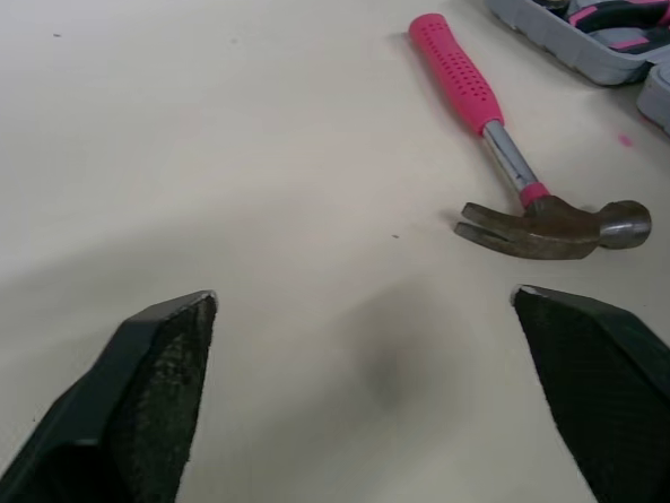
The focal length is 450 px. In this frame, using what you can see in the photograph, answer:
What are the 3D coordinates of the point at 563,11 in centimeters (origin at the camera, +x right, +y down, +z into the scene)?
(14.3, -15.0, 28.0)

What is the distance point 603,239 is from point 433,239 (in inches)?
2.70

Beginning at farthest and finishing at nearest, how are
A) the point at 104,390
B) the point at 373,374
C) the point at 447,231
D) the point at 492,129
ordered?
the point at 492,129
the point at 447,231
the point at 373,374
the point at 104,390

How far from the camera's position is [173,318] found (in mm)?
76

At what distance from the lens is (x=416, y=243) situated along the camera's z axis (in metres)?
0.18

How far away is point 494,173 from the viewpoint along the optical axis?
0.21 meters

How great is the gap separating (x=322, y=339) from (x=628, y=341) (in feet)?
0.30

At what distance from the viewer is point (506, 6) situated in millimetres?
289

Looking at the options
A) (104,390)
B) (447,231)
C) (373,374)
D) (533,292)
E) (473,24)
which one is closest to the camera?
(104,390)

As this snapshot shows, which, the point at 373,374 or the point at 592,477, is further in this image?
the point at 373,374

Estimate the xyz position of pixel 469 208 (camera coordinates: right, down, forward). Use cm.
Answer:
(5.4, -1.7, 17.9)

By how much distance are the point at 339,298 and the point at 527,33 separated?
0.23 m

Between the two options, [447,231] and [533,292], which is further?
[447,231]

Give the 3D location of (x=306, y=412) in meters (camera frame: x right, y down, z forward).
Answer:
(-0.008, 0.047, 0.130)

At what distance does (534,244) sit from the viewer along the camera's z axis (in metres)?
0.17

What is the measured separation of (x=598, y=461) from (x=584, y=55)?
10.07 inches

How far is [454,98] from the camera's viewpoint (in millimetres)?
230

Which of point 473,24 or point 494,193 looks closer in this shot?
point 494,193

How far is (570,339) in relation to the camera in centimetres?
8.1

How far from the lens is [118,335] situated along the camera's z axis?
0.07m

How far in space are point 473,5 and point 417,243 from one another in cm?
22.2

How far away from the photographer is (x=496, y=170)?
0.687 ft

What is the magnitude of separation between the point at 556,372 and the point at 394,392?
0.06m
